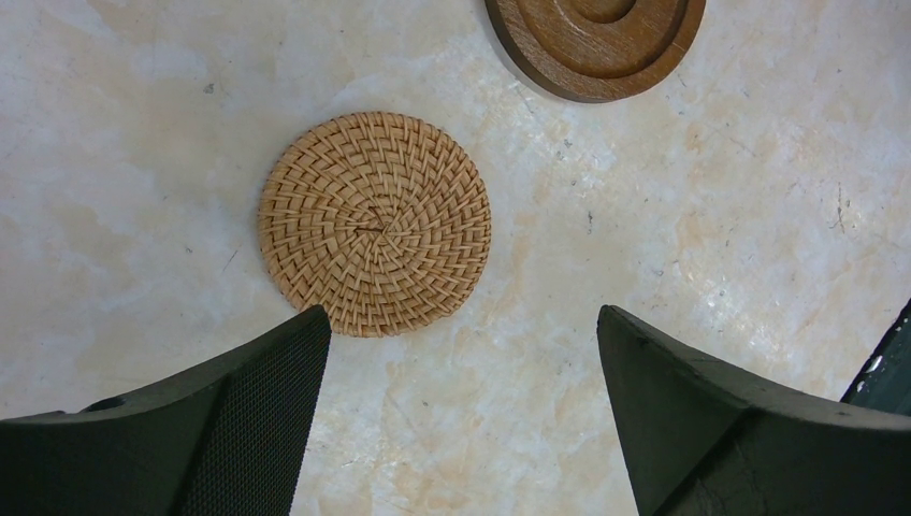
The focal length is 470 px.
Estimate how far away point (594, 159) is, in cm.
22.9
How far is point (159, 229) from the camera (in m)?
0.181
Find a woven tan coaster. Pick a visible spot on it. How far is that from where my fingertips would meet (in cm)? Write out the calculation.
Where the fingertips would meet: at (463, 318), depth ≈ 14.9 cm
Woven tan coaster: at (374, 224), depth ≈ 19.8 cm
Ahead = object depth - fingertip depth = 19.8 - 14.9 = 4.9 cm
Right of the fingertips ≈ -3.8 cm
Down from the fingertips ≈ -3.4 cm
Total distance = √(ahead² + right² + down²) = √(4.9² + (-3.8)² + (-3.4)²) = 7.1 cm
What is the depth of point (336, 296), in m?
0.199
